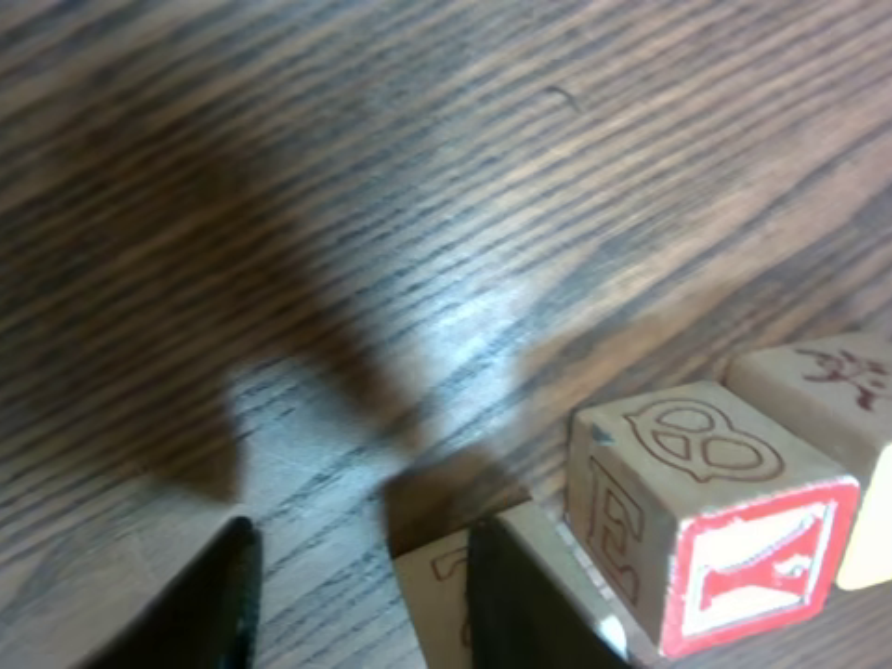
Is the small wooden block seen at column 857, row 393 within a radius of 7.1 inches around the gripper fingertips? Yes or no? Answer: Yes.
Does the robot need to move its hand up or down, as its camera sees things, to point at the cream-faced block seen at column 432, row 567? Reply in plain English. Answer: Move down in the image.
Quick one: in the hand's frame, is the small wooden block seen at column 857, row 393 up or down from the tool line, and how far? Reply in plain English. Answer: Move 0.8 inches up.
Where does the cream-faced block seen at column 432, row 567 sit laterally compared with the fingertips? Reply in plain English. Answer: It's 0.6 inches to the right.
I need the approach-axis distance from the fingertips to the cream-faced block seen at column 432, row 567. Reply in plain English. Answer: 0.4 inches forward.
